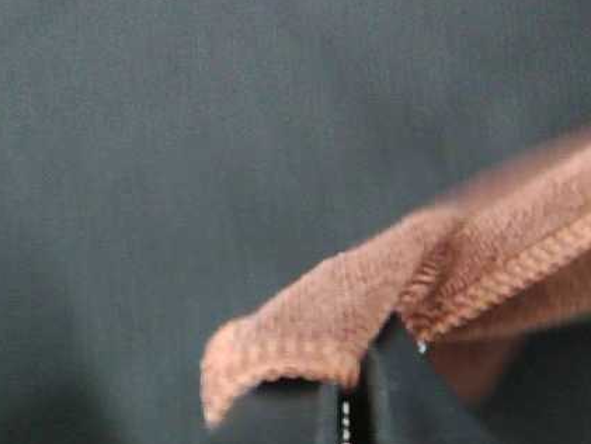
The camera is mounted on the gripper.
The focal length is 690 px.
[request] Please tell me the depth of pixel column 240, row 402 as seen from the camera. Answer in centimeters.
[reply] ~8.7 cm
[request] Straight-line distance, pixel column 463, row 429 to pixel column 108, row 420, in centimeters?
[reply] ~29.1 cm
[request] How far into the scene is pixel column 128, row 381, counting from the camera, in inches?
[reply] ~13.6 in
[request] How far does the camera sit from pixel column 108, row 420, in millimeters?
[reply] ~341 mm
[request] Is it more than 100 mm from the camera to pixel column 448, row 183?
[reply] yes
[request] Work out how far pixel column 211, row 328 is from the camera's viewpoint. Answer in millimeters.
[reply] ~338 mm
